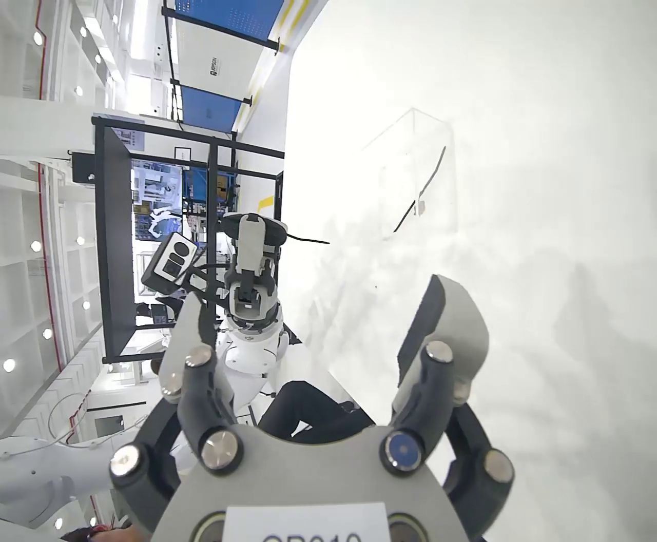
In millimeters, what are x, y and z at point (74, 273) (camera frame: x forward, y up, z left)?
(3649, -45, 3675)

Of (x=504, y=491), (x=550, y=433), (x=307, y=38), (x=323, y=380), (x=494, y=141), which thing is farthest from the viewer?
(x=323, y=380)

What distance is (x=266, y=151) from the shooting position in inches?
39.12

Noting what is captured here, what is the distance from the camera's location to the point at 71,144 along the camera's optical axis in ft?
10.264

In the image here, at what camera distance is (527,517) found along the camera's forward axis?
0.142 meters

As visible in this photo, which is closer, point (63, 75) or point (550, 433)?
point (550, 433)

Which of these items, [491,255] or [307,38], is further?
[307,38]

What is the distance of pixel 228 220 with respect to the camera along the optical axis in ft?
0.703

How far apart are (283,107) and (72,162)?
2.923m

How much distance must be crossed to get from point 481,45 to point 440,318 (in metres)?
0.222

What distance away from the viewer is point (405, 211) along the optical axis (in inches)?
9.64

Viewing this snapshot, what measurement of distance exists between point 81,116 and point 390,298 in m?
4.937

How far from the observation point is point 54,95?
2.873 m

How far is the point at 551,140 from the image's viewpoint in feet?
0.446

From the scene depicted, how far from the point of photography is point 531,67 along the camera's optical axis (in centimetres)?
14.1

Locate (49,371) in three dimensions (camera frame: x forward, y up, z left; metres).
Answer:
(3.197, -1.371, 3.639)

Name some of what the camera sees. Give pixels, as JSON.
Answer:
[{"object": "clear plastic bag", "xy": [416, 169]}]

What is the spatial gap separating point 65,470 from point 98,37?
5.618 m
